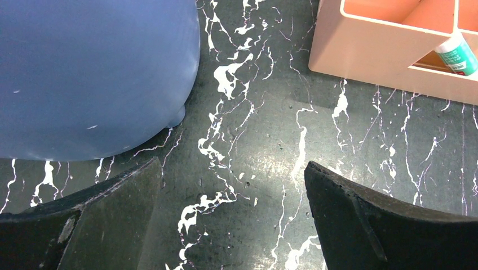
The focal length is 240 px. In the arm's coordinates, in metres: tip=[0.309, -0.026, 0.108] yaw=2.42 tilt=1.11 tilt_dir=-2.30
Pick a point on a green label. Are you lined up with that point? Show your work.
Green label: pixel (459, 58)
Spot straight below the gripper: (233, 179)
Gap right in the image: about 0.195 m
Gap up in the image: about 0.097 m
Image right, in the arm's axes = (cos(yaw), sin(yaw)) = (cos(2.42), sin(2.42)) = (-0.751, 0.661)
Image up, in the arm's axes = (-sin(yaw), cos(yaw)) = (-0.661, -0.751)
Move = gap right * image right + gap up * image up = 0.195 * (-0.751, 0.661) + 0.097 * (-0.661, -0.751) = (-0.211, 0.056) m
Goal = tip + move = (0.309, -0.026) + (-0.211, 0.056) = (0.098, 0.030) m
Distance to move = sqrt((-0.211)^2 + 0.056^2) = 0.218 m
Lined up (within 0.02 m)? 0.218 >= 0.02, so no
